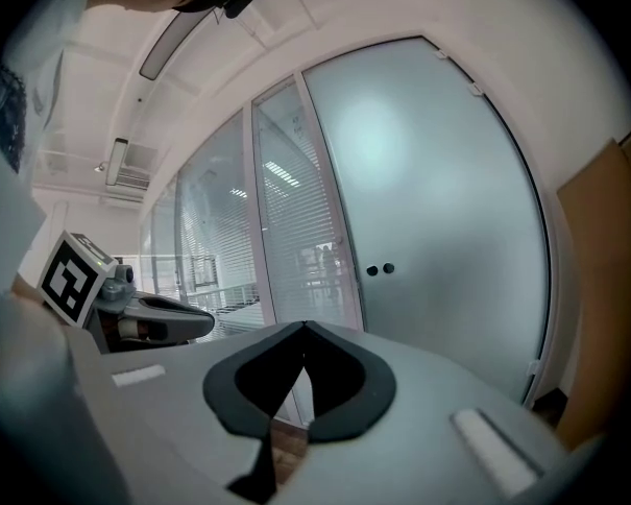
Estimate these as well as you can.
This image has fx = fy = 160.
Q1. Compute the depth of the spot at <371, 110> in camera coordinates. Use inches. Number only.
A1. 21.4

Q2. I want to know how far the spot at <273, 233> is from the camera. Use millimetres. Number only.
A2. 734

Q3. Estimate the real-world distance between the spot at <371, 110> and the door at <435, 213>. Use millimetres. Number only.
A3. 538

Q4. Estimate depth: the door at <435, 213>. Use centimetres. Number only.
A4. 48.2

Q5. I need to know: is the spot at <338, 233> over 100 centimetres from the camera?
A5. No

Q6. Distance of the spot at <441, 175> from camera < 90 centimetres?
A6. Yes

